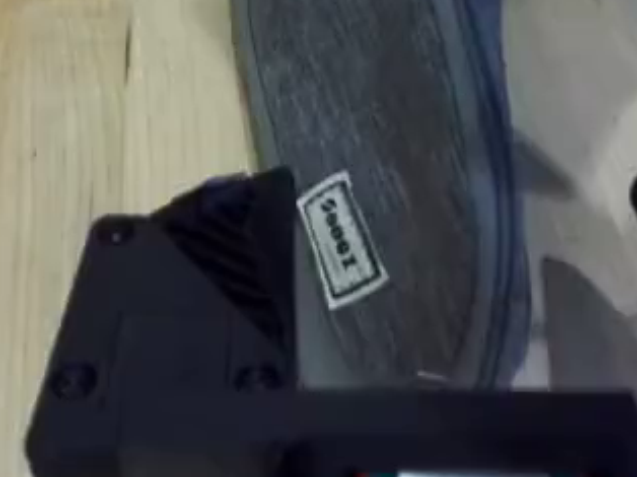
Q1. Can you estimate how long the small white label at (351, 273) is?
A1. The longest measurement of the small white label at (351, 273) is around 3.8 centimetres.

